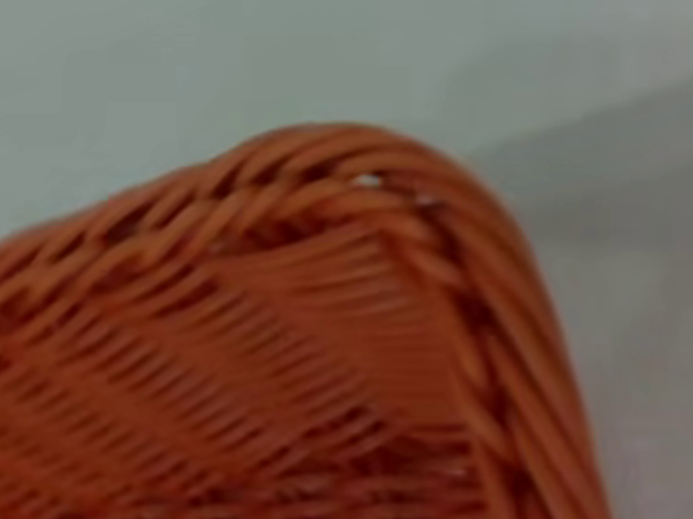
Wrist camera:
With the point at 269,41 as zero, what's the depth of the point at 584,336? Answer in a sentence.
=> My estimate is -70 millimeters.
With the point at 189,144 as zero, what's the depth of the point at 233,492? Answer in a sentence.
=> My estimate is -54 millimeters.
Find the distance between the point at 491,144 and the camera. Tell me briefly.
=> Close to 333 millimeters.
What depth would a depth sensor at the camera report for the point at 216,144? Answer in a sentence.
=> It's about 381 millimeters away.
